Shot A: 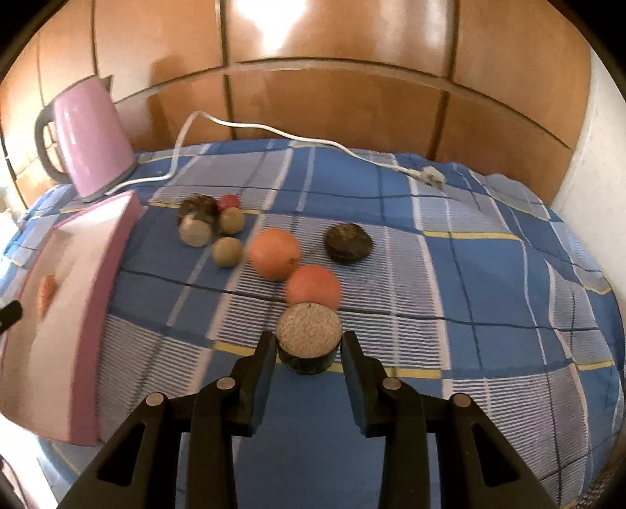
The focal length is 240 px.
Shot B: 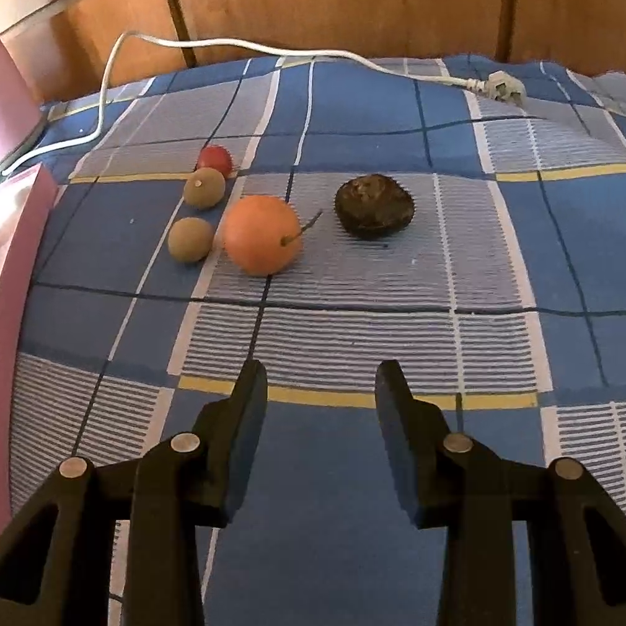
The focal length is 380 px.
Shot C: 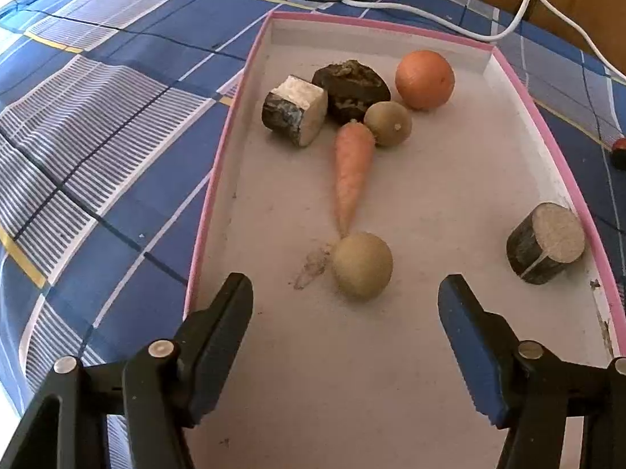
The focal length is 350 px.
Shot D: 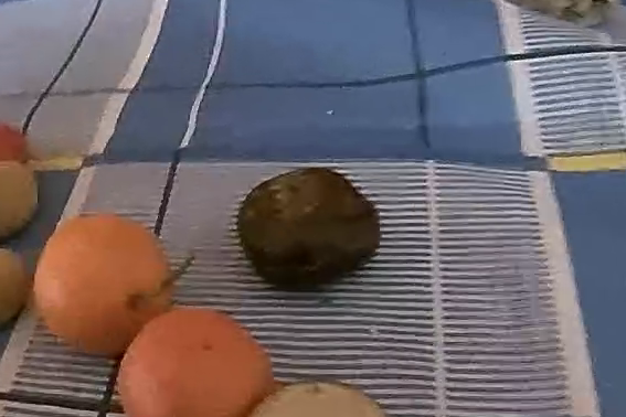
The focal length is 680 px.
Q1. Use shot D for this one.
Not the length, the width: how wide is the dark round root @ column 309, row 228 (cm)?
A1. 4.1

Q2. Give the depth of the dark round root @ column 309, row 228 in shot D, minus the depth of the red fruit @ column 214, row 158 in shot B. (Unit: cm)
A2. -4.8

